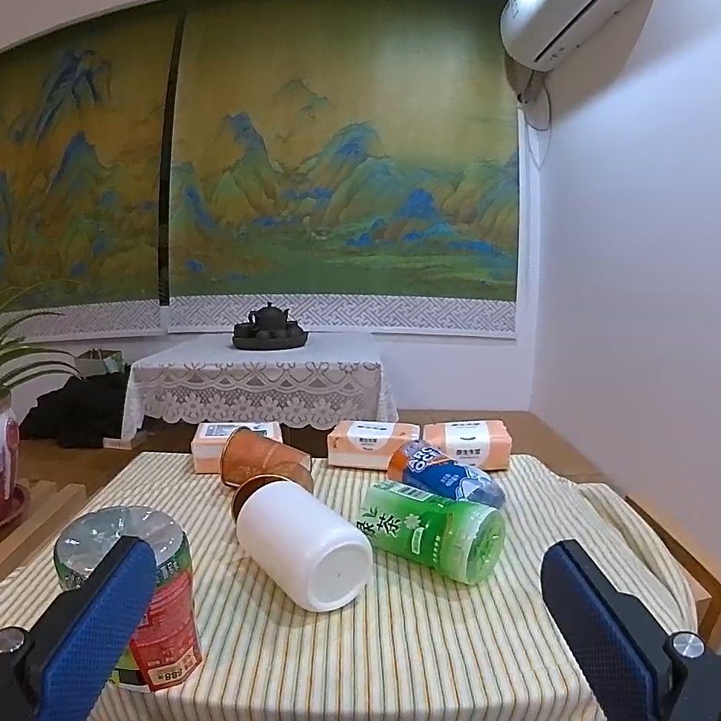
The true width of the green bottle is 58 millimeters.
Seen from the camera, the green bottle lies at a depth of 355 millimeters.
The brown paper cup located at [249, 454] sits 511 millimeters from the camera.
